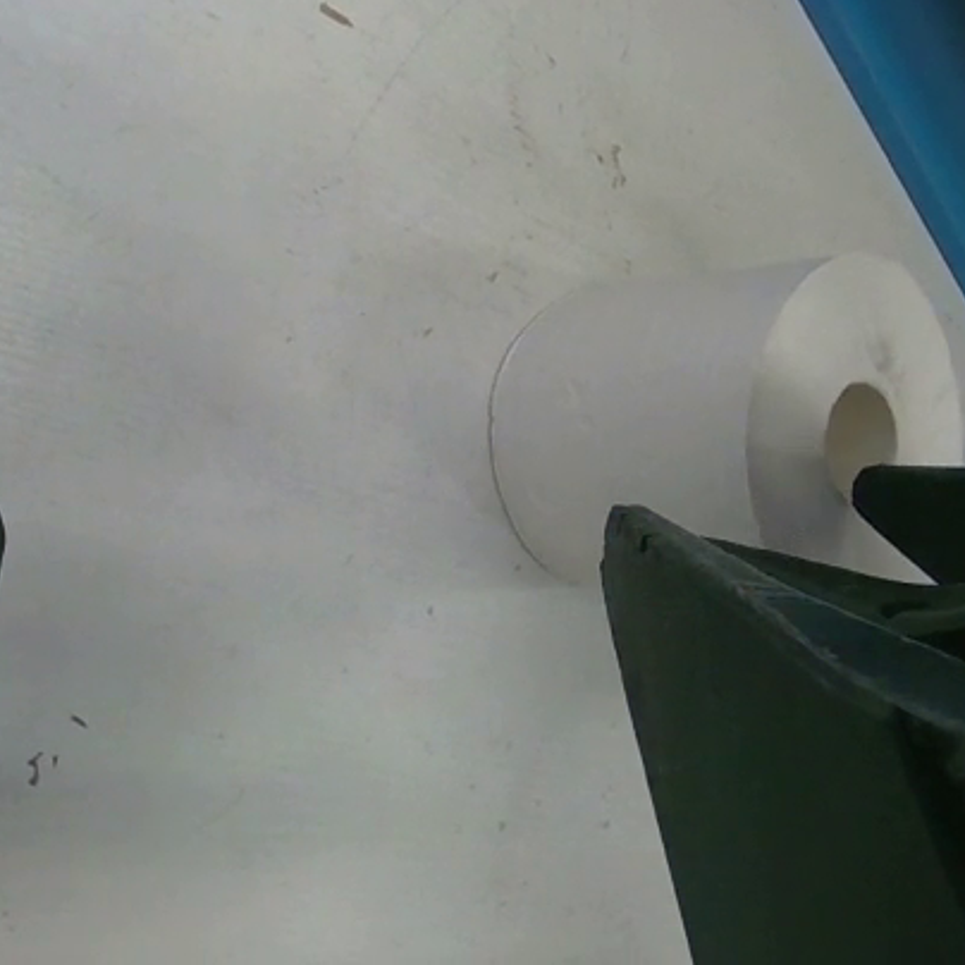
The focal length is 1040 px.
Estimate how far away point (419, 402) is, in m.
0.341
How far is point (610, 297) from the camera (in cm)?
34.4
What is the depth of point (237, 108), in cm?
30.7
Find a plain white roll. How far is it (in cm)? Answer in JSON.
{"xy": [698, 397], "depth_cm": 28.4}
